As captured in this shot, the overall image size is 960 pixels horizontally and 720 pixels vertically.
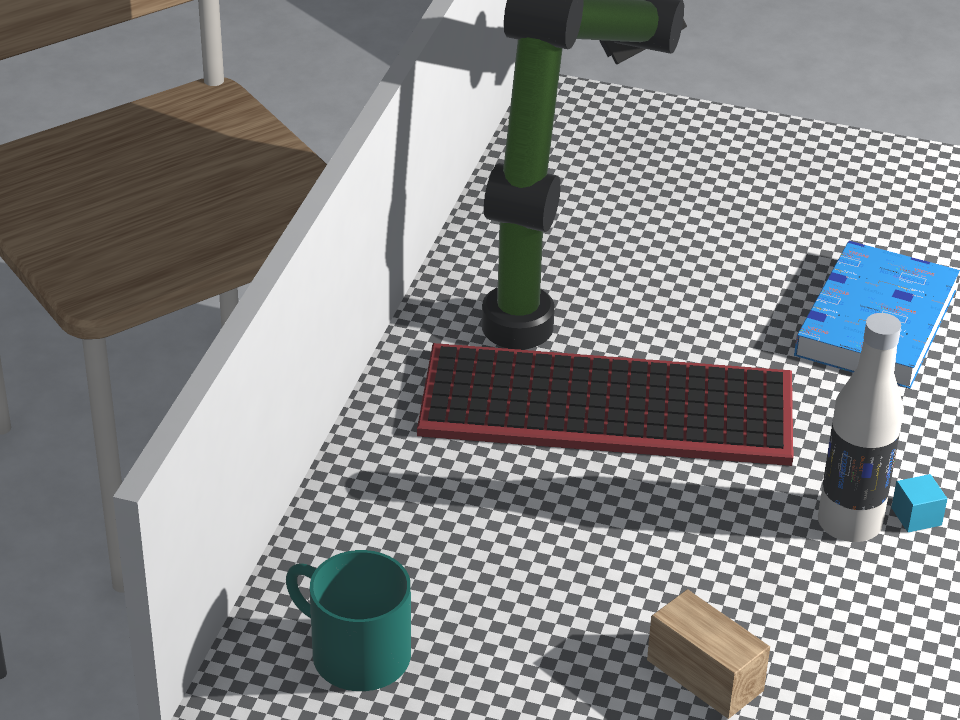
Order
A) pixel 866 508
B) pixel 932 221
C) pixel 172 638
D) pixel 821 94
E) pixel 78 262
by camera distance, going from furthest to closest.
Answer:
pixel 821 94, pixel 78 262, pixel 932 221, pixel 866 508, pixel 172 638

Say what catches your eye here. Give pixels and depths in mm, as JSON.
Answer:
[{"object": "book", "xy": [870, 292], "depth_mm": 2272}, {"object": "mug", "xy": [357, 596], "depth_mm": 1918}]

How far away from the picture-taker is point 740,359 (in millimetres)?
2227

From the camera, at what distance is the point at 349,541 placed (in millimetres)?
2015

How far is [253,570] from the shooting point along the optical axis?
1985 mm

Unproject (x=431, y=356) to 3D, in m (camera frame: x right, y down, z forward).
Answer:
(-0.048, -0.003, 2.201)

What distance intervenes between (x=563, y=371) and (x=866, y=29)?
2.127 m

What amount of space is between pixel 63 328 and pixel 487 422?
0.771 meters

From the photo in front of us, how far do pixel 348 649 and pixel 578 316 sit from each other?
1.834ft

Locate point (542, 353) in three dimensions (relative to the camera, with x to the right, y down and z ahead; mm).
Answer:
(62, -6, 2207)

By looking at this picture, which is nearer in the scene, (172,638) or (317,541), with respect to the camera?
(172,638)

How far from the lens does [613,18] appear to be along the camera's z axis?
7.085ft

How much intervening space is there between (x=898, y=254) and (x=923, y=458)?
29.1cm

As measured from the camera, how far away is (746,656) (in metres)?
1.838

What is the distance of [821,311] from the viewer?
2.246 meters

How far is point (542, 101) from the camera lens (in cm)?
209.0

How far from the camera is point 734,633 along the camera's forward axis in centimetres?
185.8

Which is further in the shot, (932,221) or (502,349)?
(932,221)
